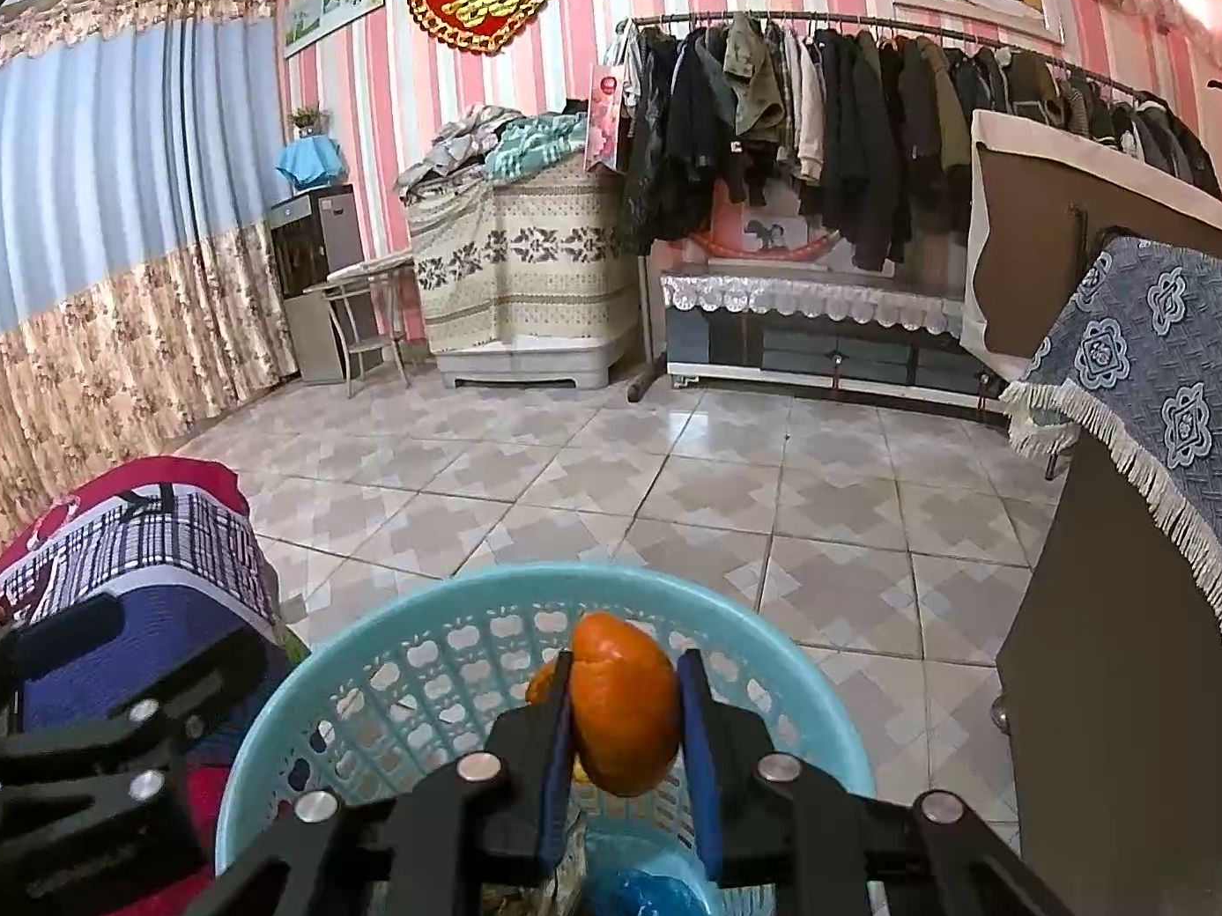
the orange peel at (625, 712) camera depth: 9.9 centimetres
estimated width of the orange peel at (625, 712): 2.1 centimetres
